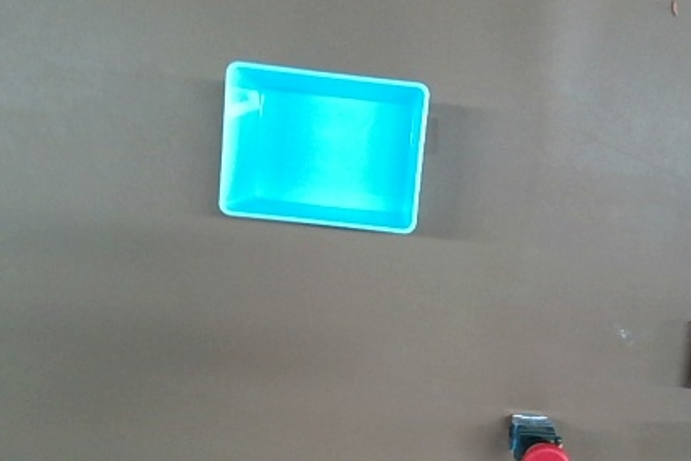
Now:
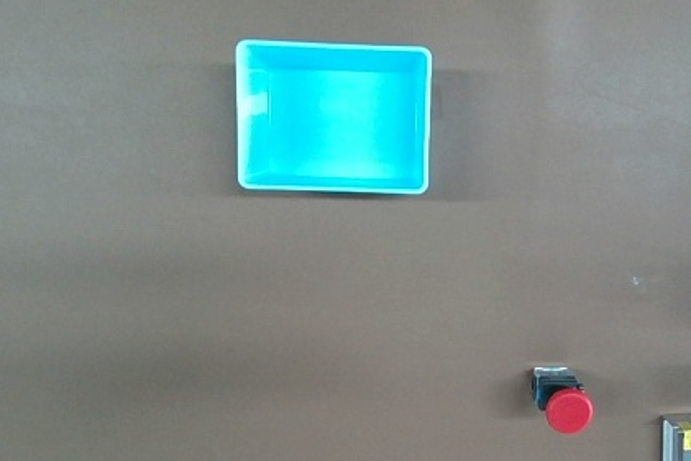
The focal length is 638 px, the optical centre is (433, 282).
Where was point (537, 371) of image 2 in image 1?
[516, 419]
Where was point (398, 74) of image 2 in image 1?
[393, 105]
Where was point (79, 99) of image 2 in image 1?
[62, 105]
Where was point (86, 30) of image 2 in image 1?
[74, 35]
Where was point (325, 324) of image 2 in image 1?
[301, 355]
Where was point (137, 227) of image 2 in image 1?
[112, 241]
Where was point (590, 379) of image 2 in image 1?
[569, 430]
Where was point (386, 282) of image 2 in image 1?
[367, 317]
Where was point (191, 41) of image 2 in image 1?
[182, 55]
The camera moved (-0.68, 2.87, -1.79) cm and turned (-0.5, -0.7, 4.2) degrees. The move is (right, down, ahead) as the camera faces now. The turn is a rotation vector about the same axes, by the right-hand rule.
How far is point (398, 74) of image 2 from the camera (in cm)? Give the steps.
In image 1: (393, 105)
Lens distortion: small
With the camera's turn undone = (393, 105) rotated by (0.5, 0.7, -4.2) degrees = (388, 102)
Shift in y = 102 - 74 = 28 px
Pixels from centre = 102 - 282 = -180 px
Depth = (focal length * move down - pixels from centre * move ahead) / shift = (638 * 2.87 - (-180) * (-1.79)) / 28 = (1831.06 - 322.2) / 28 = 1508.86 / 28 = 53.9 cm
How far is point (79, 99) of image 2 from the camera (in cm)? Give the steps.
In image 1: (62, 105)
Lens distortion: small
With the camera's turn undone = (62, 105) rotated by (0.5, 0.7, -4.2) degrees = (59, 128)
Shift in y = 128 - 99 = 29 px
Pixels from centre = 128 - 282 = -154 px
Depth = (focal length * move down - pixels from centre * move ahead) / shift = (638 * 2.87 - (-154) * (-1.79)) / 29 = (1831.06 - 275.66) / 29 = 1555.4 / 29 = 53.6 cm
